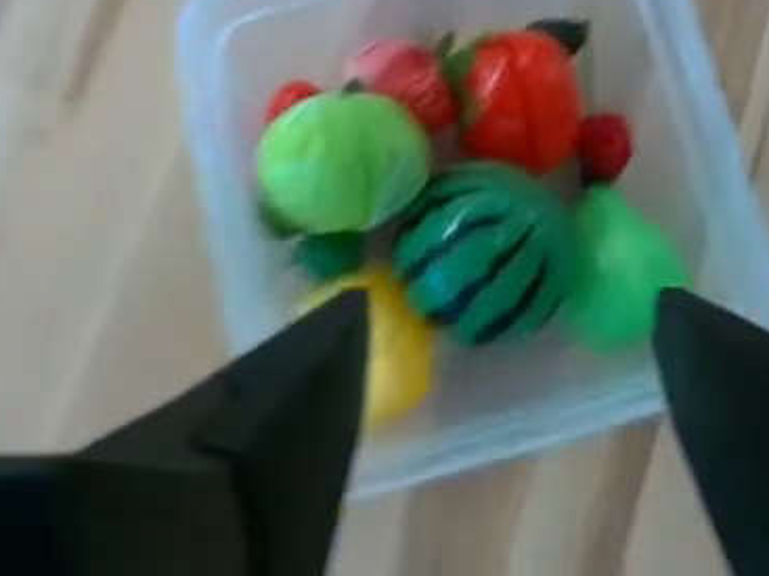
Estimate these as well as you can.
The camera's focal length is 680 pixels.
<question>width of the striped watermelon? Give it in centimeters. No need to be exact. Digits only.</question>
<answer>6</answer>
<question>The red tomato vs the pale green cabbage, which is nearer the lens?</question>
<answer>pale green cabbage</answer>
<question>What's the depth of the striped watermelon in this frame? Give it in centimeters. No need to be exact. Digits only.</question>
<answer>22</answer>
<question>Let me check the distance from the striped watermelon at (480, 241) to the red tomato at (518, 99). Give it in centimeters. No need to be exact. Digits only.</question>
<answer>5</answer>
